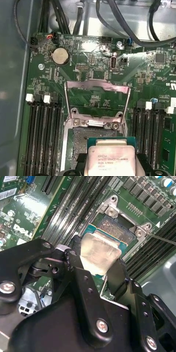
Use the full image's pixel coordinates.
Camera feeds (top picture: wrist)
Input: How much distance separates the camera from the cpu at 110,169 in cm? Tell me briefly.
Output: Roughly 14.7 cm.
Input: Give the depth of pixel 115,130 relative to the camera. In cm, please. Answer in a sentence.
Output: I'd say 19.8 cm.
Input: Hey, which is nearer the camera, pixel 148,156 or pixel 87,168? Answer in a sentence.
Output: It's pixel 87,168.
